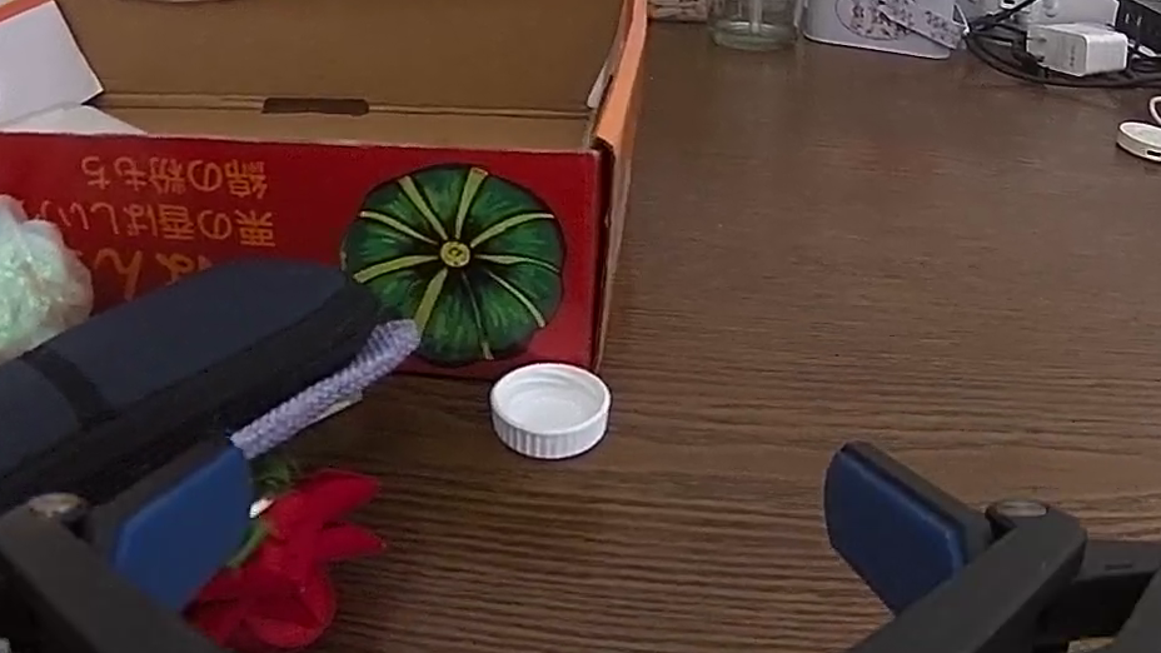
Query: I'm wondering whether the white bottle cap at (549, 410) is less wide than 5.6 cm.
(A) No (B) Yes
Result: (B)
Query: What distance separates the red cardboard box at (190, 192) from the camera?
(A) 39.6 cm (B) 14.4 cm (C) 23.9 cm
Result: (C)
Query: Find the distance between the white bottle cap at (549, 410) and the camera.
(A) 50.4 cm (B) 109.7 cm (C) 23.2 cm
Result: (C)
